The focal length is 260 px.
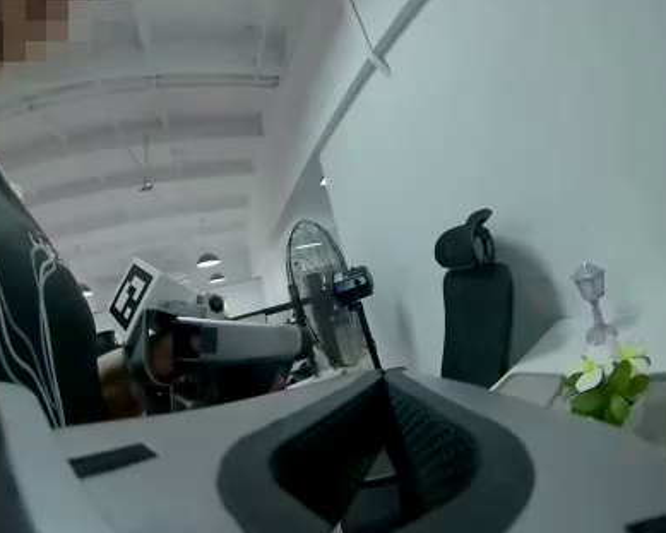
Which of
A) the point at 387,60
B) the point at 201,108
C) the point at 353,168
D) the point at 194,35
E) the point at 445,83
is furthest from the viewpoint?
the point at 201,108

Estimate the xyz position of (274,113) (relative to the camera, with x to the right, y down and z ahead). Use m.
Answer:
(-0.742, -1.745, 2.740)

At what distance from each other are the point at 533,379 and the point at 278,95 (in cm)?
314.9

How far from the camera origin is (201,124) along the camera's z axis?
2.99m

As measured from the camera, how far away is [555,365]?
40.6 cm

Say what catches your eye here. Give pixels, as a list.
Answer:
- flower (606, 381)

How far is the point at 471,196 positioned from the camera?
2.653 feet

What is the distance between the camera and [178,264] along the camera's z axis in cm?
535.7

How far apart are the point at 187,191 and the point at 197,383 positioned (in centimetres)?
495.6

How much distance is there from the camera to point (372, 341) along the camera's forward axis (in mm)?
1292

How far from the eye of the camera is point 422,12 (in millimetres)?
741

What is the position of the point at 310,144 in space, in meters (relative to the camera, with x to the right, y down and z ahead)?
(-0.201, -0.947, 1.917)

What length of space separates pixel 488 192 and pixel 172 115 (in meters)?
3.57

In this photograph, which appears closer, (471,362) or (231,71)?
(471,362)

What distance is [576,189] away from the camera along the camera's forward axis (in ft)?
1.55

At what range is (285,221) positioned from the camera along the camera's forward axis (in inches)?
136.34

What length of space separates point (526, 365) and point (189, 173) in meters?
4.66

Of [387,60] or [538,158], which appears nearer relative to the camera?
[538,158]
